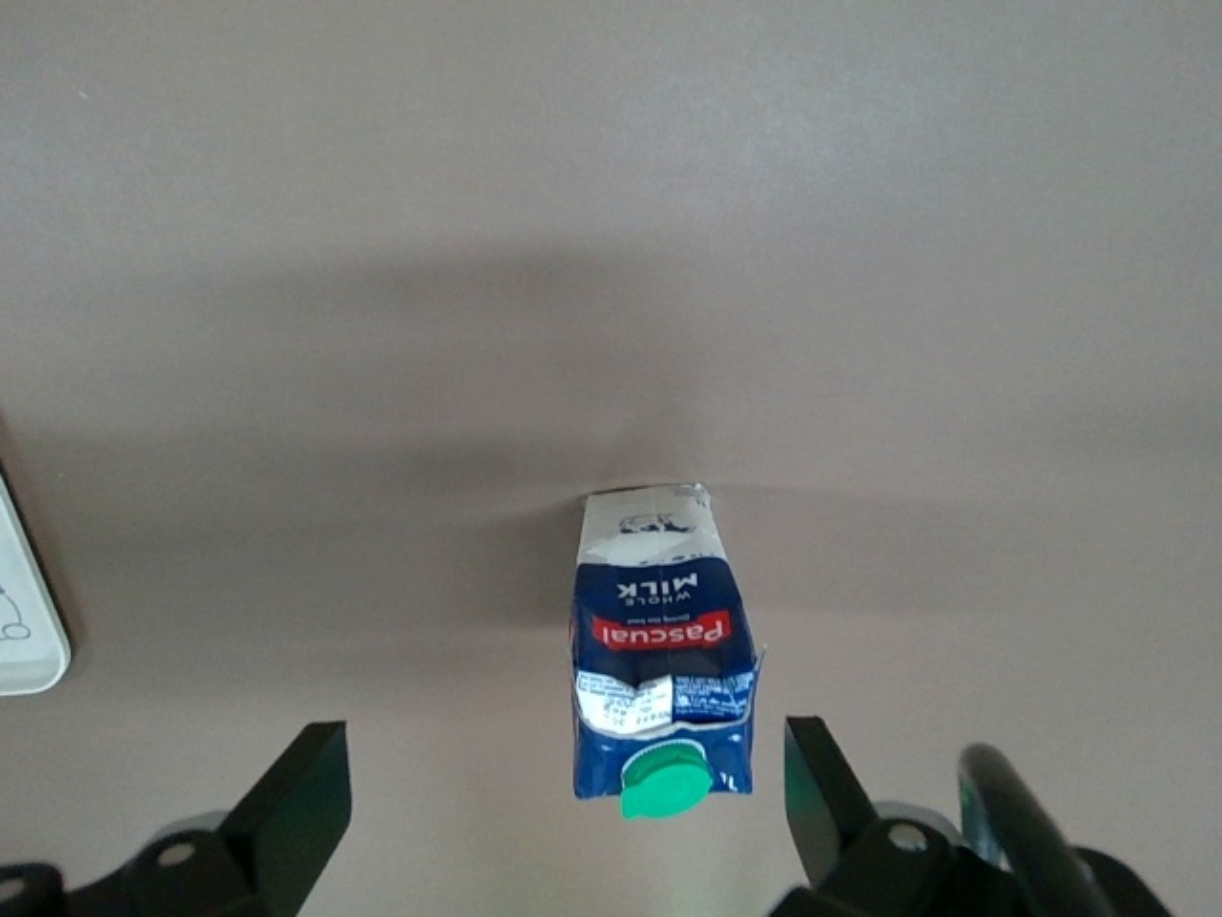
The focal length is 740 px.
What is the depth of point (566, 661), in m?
0.497
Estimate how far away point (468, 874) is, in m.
0.570
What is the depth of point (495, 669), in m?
0.500
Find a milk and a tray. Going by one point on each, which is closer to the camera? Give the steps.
Milk: pixel (659, 652), depth ≈ 27.6 cm
Tray: pixel (21, 631), depth ≈ 49.3 cm
Comparison: 27.6 < 49.3
Answer: milk
